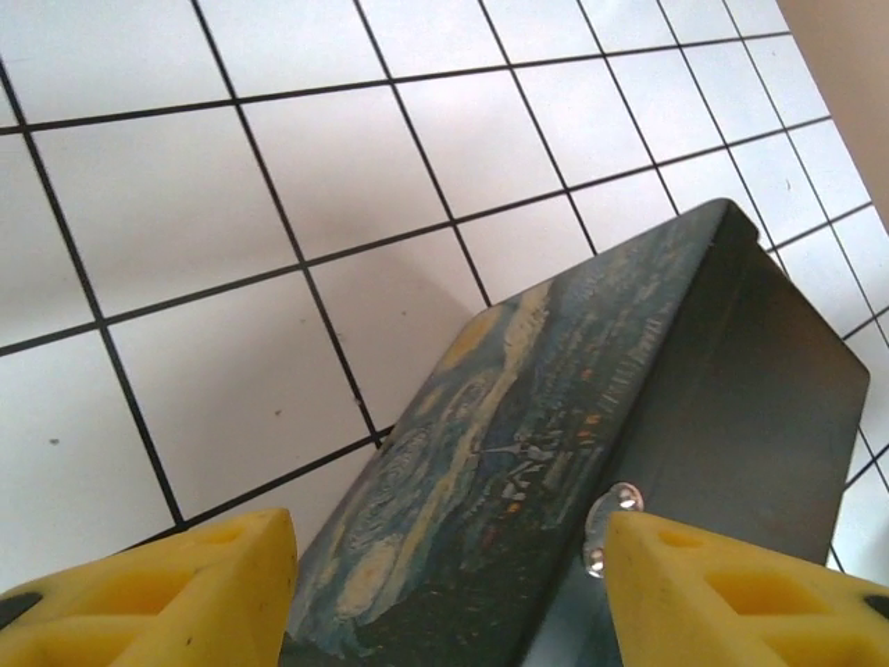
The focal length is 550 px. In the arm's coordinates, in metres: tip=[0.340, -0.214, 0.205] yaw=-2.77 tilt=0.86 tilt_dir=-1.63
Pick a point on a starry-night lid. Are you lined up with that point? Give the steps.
Starry-night lid: pixel (514, 417)
Where the gripper would land if lowered vertically: (270, 515)
Gap right in the picture ≈ 0.057 m
Gap up in the picture ≈ 0.033 m
Picture right, in the arm's axes = (cos(yaw), sin(yaw)) = (cos(-2.77), sin(-2.77)) = (-0.932, -0.363)
Picture up, in the arm's axes = (-sin(yaw), cos(yaw)) = (0.363, -0.932)
Move = gap right × picture right + gap up × picture up = 0.057 × (-0.932, -0.363) + 0.033 × (0.363, -0.932) = (-0.041, -0.051) m
Goal = tip + move = (0.340, -0.214) + (-0.041, -0.051) = (0.299, -0.265) m
Length of the move = √((-0.041)² + (-0.051)²) = 0.065 m
Lined up (within 0.02 m)? 0.065 ≥ 0.02, so no
